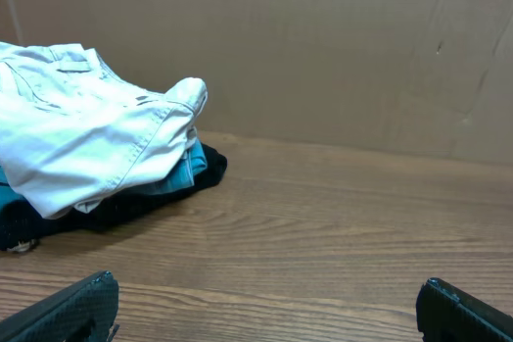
### Operator question: is the black garment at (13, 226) on the right of the gripper? Reply YES or NO.
NO

### How far past the fingertips, in the pointing direction, is the black garment? Roughly is fine.
17 centimeters

